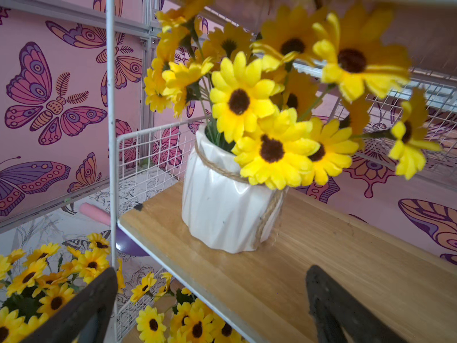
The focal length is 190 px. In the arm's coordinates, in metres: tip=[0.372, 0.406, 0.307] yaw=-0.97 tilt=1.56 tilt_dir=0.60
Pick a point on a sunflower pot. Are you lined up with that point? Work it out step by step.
Sunflower pot: at (230, 210)
Spot straight below the gripper: (200, 324)
Gap right in the image ≈ 0.012 m
Gap up in the image ≈ 0.049 m
Image right, in the arm's axes = (cos(yaw), sin(yaw)) = (cos(-0.97), sin(-0.97)) = (0.565, -0.825)
Image up, in the arm's axes = (-sin(yaw), cos(yaw)) = (0.825, 0.565)
Move = gap right * image right + gap up * image up = 0.012 * (0.565, -0.825) + 0.049 * (0.825, 0.565) = (0.047, 0.018) m
Target = tip + move = (0.372, 0.406) + (0.047, 0.018) = (0.419, 0.424) m
Length of the move = sqrt(0.047^2 + 0.018^2) = 0.050 m
Lined up (within 0.02 m)? 0.050 >= 0.02, so no
